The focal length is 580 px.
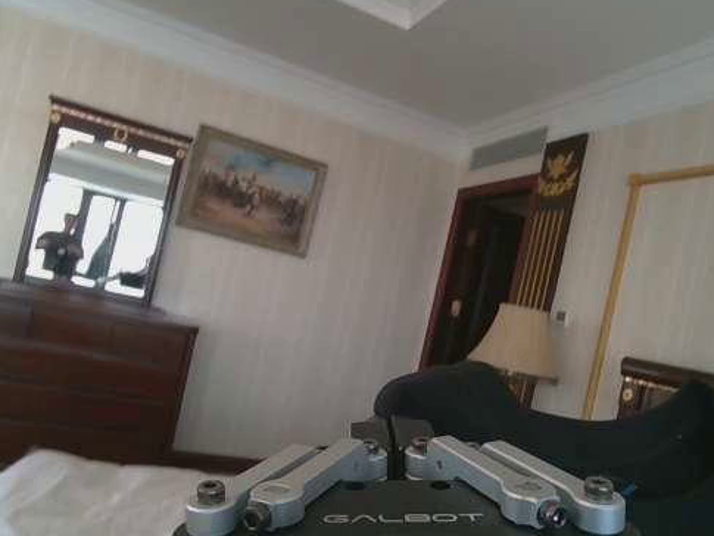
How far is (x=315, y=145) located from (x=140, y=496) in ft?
8.55

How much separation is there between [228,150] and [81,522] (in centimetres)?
253.5

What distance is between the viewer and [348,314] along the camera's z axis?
3.62 m

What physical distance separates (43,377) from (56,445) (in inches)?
12.57

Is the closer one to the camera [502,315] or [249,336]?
[502,315]

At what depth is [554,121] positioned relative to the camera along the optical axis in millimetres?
3146

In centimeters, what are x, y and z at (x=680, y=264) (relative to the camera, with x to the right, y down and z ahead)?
(123.7, -1.3, 221.4)

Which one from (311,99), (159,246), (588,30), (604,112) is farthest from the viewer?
(311,99)

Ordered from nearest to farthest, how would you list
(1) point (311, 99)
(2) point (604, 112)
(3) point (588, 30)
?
(3) point (588, 30), (2) point (604, 112), (1) point (311, 99)

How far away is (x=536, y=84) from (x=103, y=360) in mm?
2540

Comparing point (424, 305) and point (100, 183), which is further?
point (424, 305)

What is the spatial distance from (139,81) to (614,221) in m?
2.50

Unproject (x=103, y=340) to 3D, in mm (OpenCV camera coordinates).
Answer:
(-1182, 342, 2678)

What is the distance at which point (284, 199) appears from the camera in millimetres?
3455

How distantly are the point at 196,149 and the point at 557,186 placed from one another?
1.94 metres

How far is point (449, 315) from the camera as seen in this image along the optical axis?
3747 mm

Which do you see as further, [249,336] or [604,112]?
[249,336]

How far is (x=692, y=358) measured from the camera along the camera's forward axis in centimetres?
206.8

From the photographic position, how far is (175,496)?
1.29 metres

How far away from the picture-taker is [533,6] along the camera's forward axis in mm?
2363

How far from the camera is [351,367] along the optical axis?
3.64 metres

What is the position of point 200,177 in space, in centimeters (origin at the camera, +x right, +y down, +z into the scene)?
(-87.3, -50.3, 326.6)

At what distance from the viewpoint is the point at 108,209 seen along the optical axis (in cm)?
307.0
